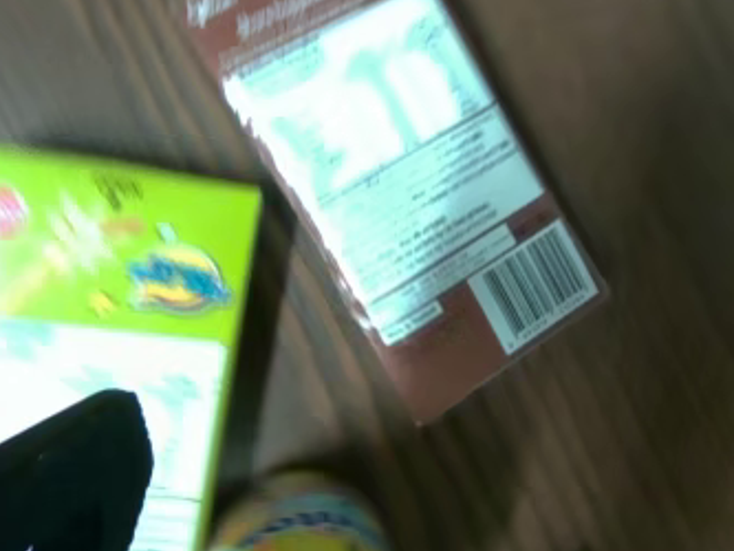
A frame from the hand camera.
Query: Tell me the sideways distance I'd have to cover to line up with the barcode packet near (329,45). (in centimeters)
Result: left: 4.3 cm
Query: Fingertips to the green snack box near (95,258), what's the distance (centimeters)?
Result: 15.0 cm
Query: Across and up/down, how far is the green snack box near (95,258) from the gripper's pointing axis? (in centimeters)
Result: left: 10.5 cm, then down: 3.7 cm
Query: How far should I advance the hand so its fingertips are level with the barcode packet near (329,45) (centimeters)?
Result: 14.6 cm
